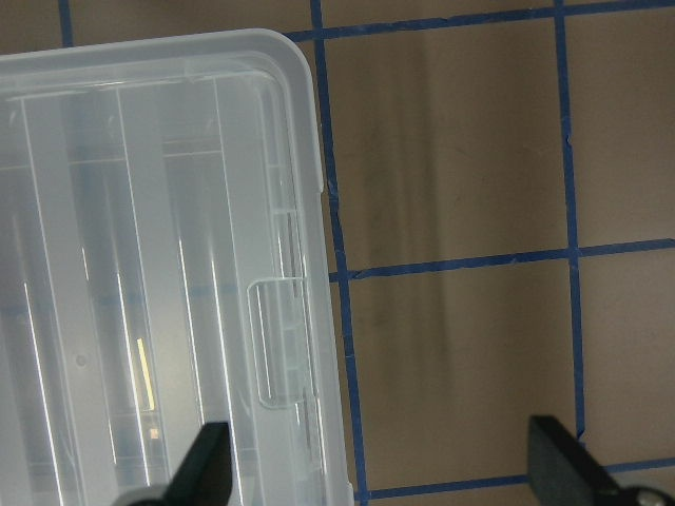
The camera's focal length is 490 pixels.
true distance the spot at (489,330) to the spot at (380,33) - 31.5 cm
the spot at (489,330) depth from viewpoint - 50.3 cm
farther object (the spot at (41,69) | the spot at (380,33)) - the spot at (380,33)
distance from camera to the spot at (250,25) - 47.0 cm
the spot at (231,16) depth from viewpoint - 46.9 cm
the spot at (41,69) distance from the spot at (203,235) - 18.4 cm
depth of the spot at (203,235) - 44.7 cm
